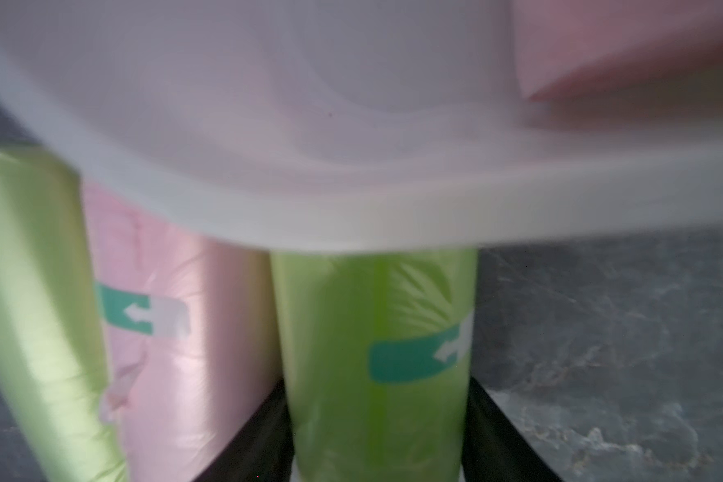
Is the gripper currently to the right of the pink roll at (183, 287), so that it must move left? yes
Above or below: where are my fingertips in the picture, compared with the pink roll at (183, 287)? The fingertips appear below the pink roll at (183, 287) in the picture.
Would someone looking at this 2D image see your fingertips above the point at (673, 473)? Yes.
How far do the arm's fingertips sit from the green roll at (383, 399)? About 37 mm straight-line.
